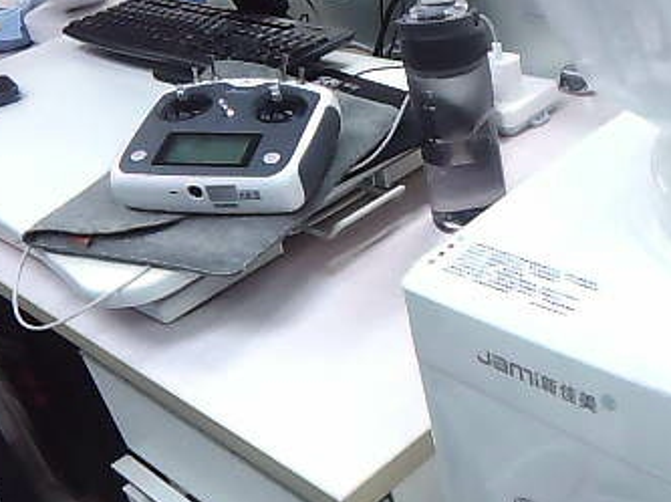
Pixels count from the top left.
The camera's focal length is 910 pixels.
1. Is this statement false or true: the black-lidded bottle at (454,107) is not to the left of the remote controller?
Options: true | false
true
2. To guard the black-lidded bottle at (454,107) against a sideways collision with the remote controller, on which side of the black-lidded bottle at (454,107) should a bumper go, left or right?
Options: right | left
left
